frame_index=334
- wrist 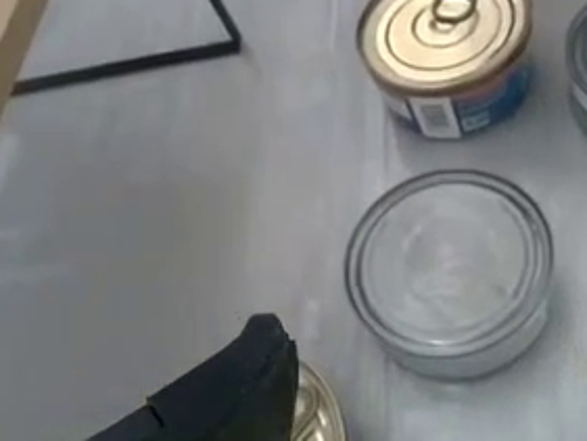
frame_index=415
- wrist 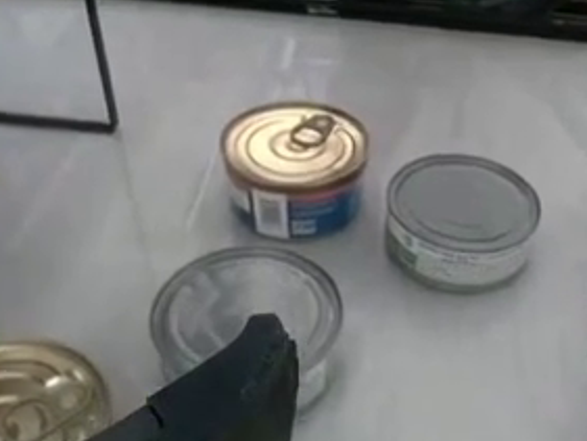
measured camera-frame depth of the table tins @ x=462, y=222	36.0 centimeters.
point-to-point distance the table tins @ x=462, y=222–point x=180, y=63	29.9 centimeters.
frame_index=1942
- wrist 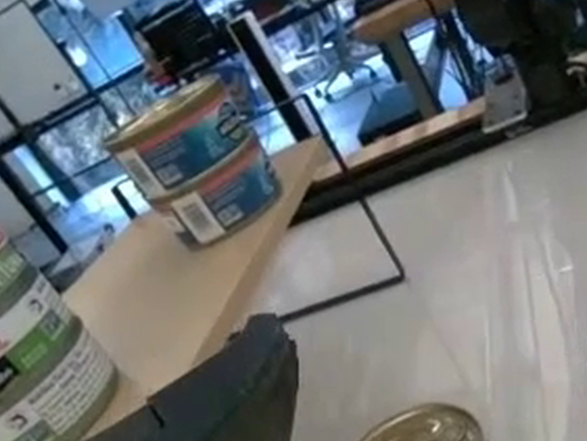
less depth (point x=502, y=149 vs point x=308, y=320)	Point x=308, y=320.
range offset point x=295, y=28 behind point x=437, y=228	336.3 centimeters.
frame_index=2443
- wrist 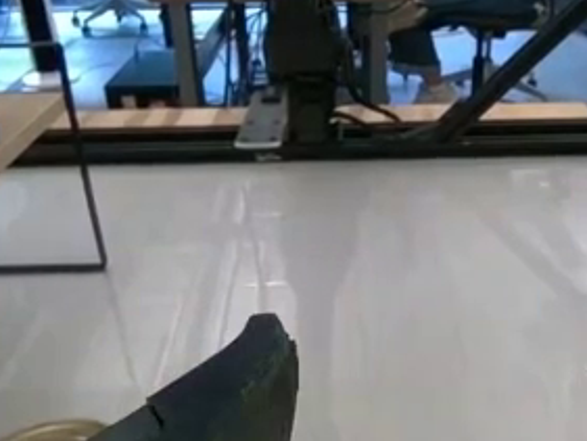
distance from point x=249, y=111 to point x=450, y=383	49.9 centimeters.
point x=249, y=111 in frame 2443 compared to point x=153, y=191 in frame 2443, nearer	Point x=153, y=191 in frame 2443.
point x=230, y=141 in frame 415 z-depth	40.0 centimeters.
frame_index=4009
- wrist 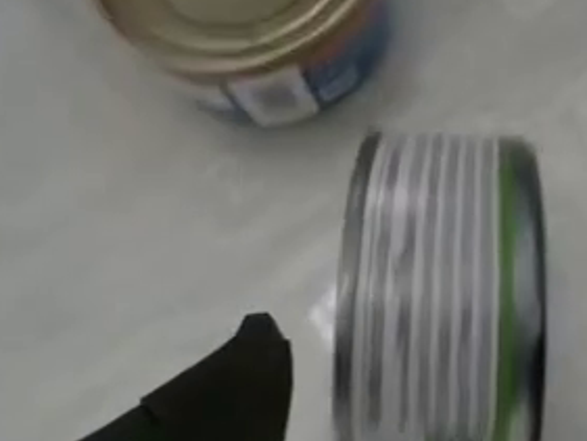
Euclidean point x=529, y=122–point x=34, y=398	17.4 centimeters.
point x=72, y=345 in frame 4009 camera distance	21.9 centimeters.
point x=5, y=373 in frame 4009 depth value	22.2 centimeters.
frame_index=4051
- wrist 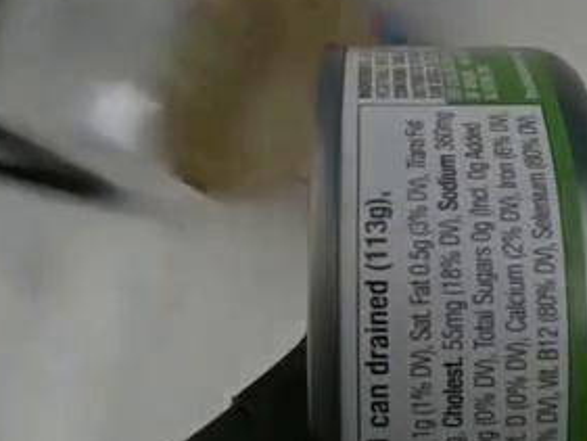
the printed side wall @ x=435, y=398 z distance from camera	6.8 centimeters.
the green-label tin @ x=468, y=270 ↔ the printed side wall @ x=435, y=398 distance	1.4 centimeters.
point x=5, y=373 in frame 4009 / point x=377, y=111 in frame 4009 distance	14.2 centimeters.
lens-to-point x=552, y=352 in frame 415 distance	33.0 centimeters.
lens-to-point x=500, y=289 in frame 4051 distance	6.8 centimeters.
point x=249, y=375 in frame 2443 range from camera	8.4 centimeters.
